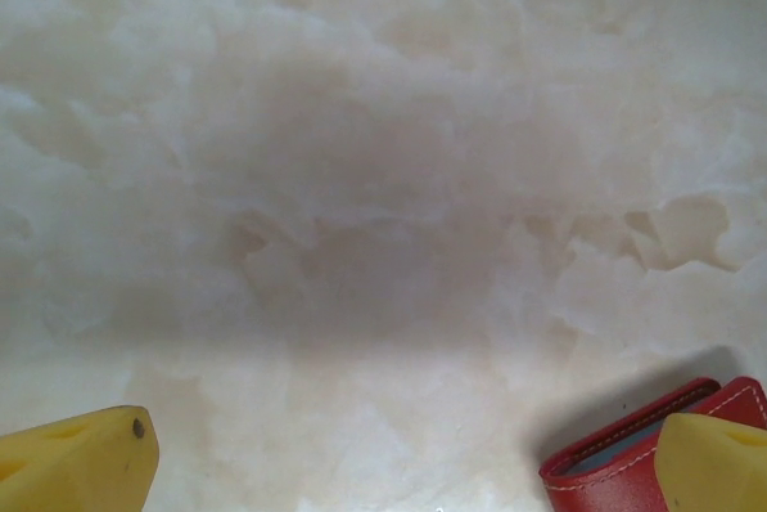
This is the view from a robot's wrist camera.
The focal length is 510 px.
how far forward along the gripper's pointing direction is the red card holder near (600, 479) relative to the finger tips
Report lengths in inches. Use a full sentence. Ignoring sideways offset, the red card holder near (600, 479) is ahead of the fingertips along the gripper's axis by 1.4 in.
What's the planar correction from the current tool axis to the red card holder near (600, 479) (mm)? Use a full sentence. To line the gripper up with the red card holder near (600, 479) in its own frame, it should move 58 mm to the right and 54 mm down.
